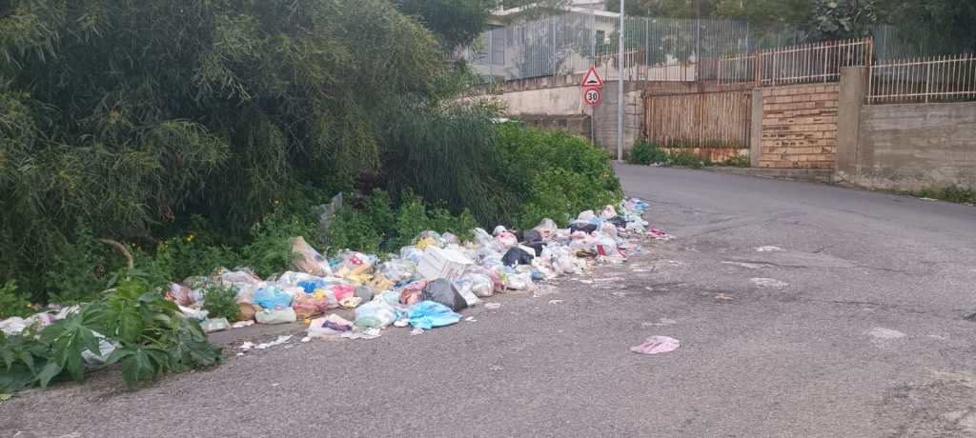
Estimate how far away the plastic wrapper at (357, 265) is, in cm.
803.9
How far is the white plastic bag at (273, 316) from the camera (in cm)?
662.9
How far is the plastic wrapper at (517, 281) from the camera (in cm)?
786.7
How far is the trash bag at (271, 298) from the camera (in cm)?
682.8
